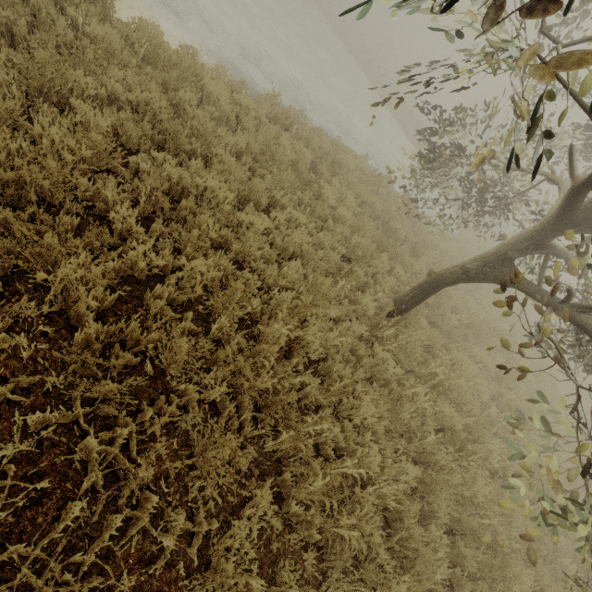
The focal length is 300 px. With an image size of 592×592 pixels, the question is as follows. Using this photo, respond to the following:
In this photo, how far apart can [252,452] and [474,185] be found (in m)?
8.71

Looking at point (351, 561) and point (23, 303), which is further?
point (351, 561)

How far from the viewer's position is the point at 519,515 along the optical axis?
4992 millimetres

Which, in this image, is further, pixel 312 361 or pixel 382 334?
pixel 382 334

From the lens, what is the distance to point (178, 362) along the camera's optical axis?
121 inches

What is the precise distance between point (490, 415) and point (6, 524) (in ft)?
28.6

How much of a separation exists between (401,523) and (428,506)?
0.72m

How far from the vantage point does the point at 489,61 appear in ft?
4.49

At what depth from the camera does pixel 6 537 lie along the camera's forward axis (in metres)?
2.09

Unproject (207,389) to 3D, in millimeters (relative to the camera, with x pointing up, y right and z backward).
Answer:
(-1055, -993, -3326)

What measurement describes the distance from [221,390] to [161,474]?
912mm

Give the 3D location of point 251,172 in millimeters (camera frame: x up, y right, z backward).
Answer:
(2603, -945, -6238)

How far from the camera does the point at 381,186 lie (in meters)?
11.5

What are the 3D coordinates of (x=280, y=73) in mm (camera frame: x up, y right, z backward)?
(9764, -670, -12992)

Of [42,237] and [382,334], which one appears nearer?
[42,237]

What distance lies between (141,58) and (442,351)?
9.05 meters

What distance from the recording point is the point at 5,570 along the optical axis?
2014mm

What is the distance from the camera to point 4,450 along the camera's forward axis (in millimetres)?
2133

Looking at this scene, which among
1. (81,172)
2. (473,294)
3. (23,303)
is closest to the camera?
(23,303)

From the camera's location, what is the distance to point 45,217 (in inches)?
122

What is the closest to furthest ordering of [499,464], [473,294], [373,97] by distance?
1. [499,464]
2. [473,294]
3. [373,97]

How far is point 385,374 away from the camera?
208 inches

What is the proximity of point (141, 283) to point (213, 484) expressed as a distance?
2427 mm
